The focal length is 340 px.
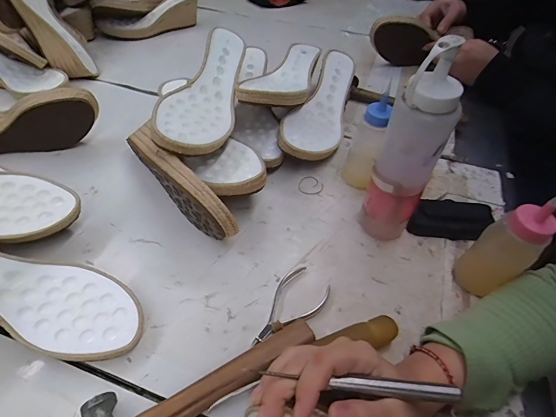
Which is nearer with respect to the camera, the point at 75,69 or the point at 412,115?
the point at 412,115

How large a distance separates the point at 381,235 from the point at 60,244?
388mm

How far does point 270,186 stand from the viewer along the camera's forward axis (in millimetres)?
481

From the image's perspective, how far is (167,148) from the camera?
1.229 feet

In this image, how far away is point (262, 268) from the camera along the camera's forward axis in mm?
395

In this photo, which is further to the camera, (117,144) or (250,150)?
(117,144)

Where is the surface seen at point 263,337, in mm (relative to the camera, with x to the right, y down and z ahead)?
(-14, 127, 335)

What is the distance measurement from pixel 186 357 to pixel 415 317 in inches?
9.32

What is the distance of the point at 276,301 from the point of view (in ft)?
1.20

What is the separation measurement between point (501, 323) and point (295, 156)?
295 mm

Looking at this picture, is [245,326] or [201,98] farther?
[201,98]

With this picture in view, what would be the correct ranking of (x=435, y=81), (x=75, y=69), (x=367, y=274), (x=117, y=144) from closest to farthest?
(x=435, y=81), (x=367, y=274), (x=117, y=144), (x=75, y=69)

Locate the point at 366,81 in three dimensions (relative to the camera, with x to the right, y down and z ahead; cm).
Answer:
(18.0, -25.9, 69.4)

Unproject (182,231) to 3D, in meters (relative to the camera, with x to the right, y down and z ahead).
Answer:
(-0.119, 0.029, 0.425)

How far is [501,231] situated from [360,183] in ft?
0.59

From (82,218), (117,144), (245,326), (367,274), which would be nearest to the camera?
(245,326)

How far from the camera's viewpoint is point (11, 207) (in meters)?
0.38

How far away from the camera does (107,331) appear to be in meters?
0.32

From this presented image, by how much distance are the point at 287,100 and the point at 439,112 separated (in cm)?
23.7

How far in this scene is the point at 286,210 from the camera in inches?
17.80

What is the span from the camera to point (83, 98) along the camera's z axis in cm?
47.8

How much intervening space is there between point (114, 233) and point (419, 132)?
36.4 cm

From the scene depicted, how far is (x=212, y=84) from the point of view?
473 millimetres
